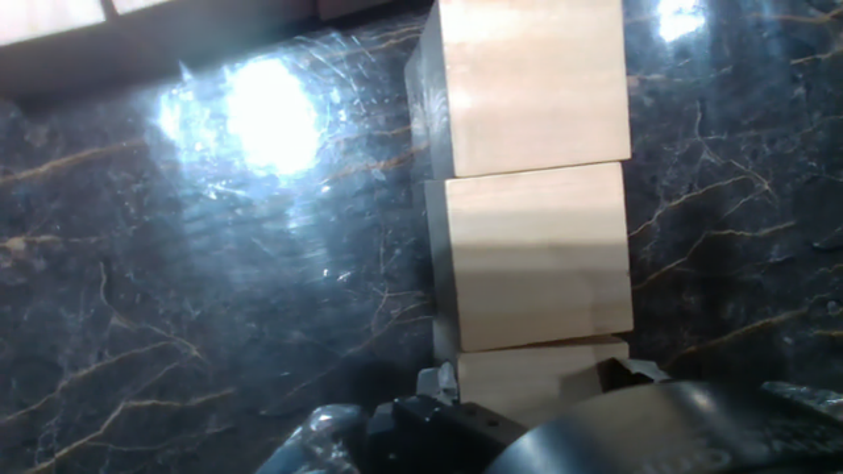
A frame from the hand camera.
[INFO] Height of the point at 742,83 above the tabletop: 0.0cm
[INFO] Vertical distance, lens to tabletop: 24.9cm
